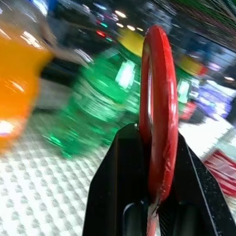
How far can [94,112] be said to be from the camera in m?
0.254

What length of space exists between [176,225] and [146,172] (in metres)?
0.016

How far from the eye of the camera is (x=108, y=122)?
0.259m

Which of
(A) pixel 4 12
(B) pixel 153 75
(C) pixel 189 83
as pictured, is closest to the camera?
(B) pixel 153 75

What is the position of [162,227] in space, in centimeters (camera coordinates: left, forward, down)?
(-1.3, 6.6, 3.1)

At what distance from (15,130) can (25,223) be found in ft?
0.272

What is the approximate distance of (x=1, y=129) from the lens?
0.693 ft

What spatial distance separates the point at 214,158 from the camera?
0.794 feet

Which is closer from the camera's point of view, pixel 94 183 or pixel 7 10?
pixel 94 183

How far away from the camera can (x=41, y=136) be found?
28.2 centimetres

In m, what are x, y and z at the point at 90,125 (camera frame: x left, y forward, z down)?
(0.030, 0.264, 0.008)

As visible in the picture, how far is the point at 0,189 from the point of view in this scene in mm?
202

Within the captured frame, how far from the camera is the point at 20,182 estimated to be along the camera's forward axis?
0.219 meters

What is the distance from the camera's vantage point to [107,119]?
0.256 metres

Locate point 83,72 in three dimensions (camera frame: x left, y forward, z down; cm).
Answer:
(3.7, 25.2, -4.9)

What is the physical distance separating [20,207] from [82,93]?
0.123m

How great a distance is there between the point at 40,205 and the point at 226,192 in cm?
18.6

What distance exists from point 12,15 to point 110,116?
0.425 ft

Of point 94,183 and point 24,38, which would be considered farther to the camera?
point 24,38

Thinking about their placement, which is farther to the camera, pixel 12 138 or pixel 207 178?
pixel 12 138

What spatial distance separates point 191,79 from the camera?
0.326m

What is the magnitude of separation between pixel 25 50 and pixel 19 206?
0.420ft

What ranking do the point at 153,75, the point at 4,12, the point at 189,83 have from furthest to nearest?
the point at 189,83 → the point at 4,12 → the point at 153,75
